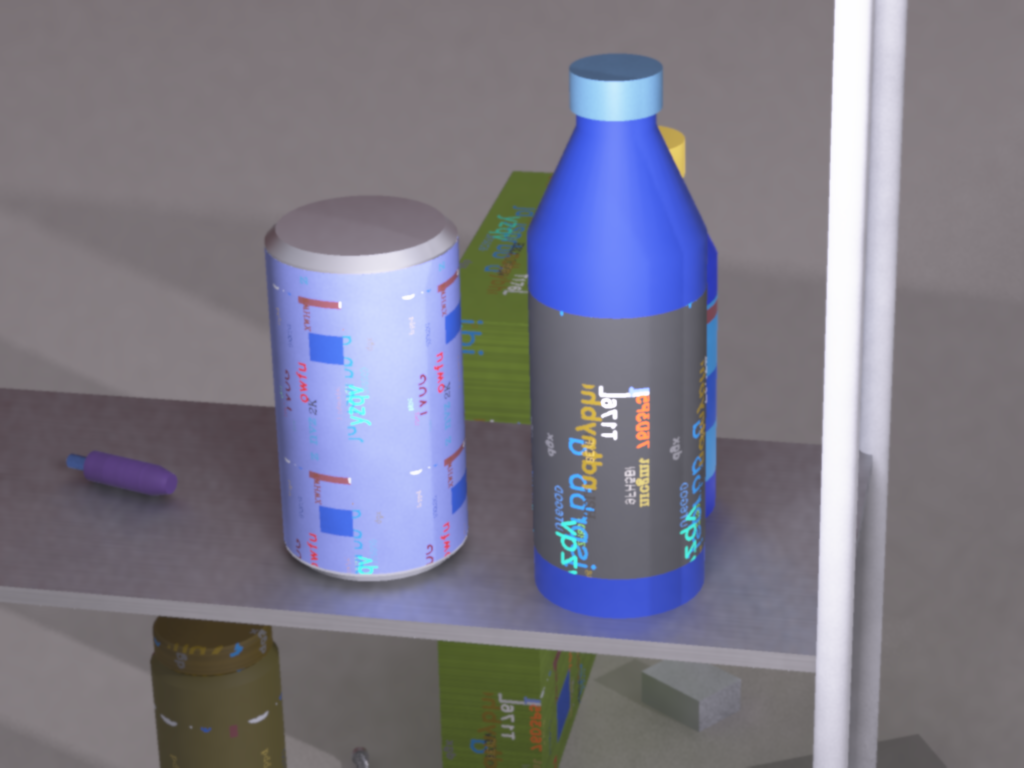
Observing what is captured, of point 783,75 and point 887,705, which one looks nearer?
point 887,705

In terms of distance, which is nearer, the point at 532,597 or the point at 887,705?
the point at 532,597

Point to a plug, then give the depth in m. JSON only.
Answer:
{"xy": [124, 473], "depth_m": 0.959}

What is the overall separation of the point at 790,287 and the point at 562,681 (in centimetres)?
67.8

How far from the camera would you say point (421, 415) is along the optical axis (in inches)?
34.37

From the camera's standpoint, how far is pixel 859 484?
956 mm

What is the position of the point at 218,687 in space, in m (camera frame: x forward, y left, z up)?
(1.204, 0.138, -0.142)

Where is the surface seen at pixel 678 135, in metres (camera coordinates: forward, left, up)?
(0.892, -0.058, 0.086)

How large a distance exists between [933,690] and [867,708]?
41.3cm

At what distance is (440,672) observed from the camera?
1300mm

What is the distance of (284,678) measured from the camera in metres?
1.454

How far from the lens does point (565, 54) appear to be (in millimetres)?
2532

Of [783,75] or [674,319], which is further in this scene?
[783,75]

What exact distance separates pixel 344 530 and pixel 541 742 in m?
0.446

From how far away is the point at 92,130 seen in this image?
2352mm

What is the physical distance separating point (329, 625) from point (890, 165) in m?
0.262

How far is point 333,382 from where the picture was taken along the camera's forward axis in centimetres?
86.3

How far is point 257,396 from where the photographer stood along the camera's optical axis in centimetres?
180.7

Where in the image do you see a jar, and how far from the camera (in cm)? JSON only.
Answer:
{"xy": [217, 694], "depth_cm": 120.4}
